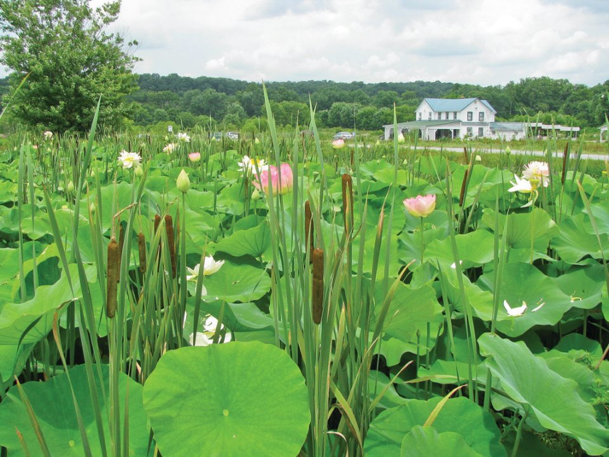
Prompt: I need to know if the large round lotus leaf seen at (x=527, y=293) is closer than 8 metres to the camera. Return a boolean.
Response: true

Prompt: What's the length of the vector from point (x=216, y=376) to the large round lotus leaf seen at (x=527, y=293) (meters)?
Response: 1.40 metres

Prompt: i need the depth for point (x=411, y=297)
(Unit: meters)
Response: 3.12 metres

